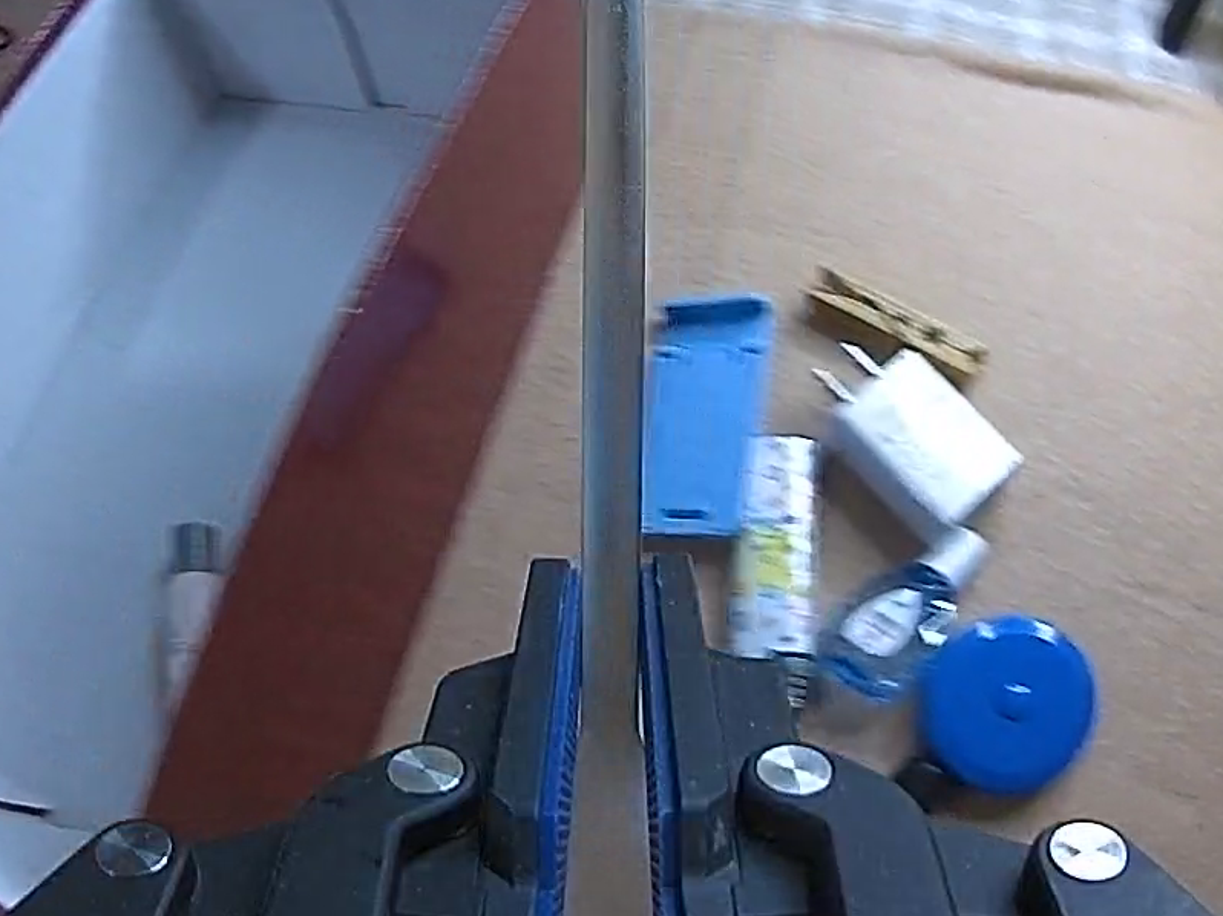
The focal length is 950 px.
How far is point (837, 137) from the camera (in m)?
0.342
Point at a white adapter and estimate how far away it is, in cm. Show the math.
Pixel: (923, 449)
Endpoints: (859, 477), (952, 386)
Span in pixels = sqrt((952 - 859)^2 + (477 - 386)^2) = 130 px
Actual span: about 3.8 cm
Depth = focal length * actual span / span in pixels = 950 * 3.8 / 130 = 27.8 cm
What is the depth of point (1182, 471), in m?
0.259
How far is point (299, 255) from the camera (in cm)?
34.4
